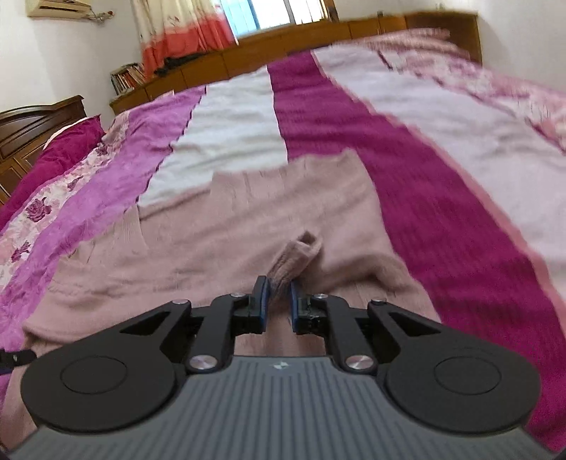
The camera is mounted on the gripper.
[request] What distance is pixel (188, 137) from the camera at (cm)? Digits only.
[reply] 65.9
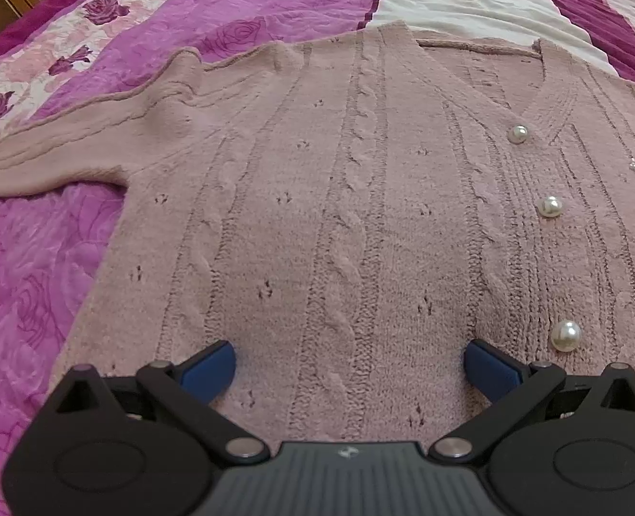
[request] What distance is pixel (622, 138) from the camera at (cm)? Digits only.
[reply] 18.5
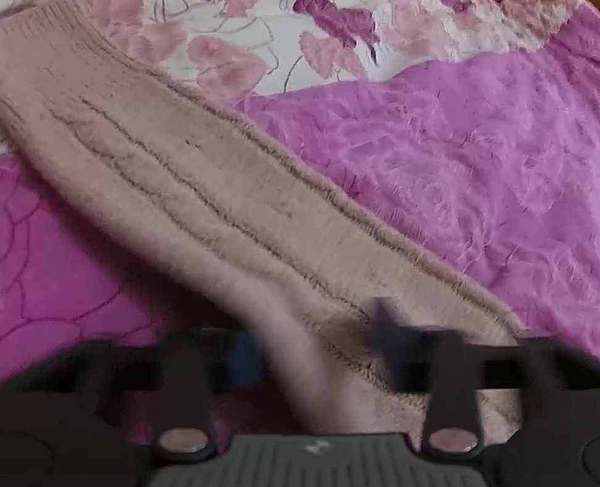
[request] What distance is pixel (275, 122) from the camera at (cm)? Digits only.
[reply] 23.7
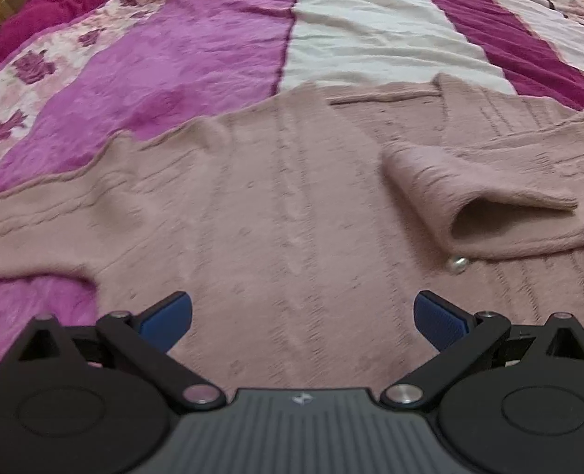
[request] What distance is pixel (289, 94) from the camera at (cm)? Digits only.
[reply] 34.6
